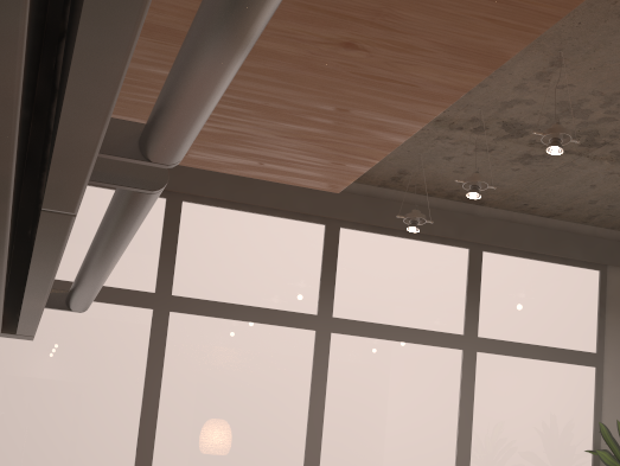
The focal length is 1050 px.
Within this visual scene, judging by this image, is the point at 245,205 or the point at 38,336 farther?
the point at 245,205

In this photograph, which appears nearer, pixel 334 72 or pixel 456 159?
pixel 334 72

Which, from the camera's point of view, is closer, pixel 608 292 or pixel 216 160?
pixel 216 160

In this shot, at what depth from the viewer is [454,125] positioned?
5666 millimetres

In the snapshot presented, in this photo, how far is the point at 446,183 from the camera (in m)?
6.69

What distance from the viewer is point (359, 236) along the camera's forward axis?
680 cm

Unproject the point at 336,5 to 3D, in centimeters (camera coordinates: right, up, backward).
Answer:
(7, 58, -272)

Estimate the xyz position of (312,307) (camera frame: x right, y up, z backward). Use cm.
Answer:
(2, -47, -661)

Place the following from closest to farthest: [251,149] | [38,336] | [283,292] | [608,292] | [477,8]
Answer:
[477,8], [251,149], [38,336], [283,292], [608,292]

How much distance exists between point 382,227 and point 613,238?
177 cm

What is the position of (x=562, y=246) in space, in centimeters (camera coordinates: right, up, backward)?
(175, -9, -718)

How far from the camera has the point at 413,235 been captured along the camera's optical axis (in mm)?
6907

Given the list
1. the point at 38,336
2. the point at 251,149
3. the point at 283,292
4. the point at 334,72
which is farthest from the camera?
the point at 283,292

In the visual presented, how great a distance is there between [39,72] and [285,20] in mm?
1753

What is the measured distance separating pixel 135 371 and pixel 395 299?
1.72 meters

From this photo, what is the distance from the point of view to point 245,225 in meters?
6.60

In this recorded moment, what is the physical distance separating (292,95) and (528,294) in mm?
4113

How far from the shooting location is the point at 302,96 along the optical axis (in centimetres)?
336

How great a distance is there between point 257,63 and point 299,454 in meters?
3.75

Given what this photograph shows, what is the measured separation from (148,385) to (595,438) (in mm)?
3045

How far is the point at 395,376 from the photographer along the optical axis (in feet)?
21.9

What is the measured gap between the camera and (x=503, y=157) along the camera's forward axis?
240 inches

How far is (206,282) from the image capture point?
21.2ft
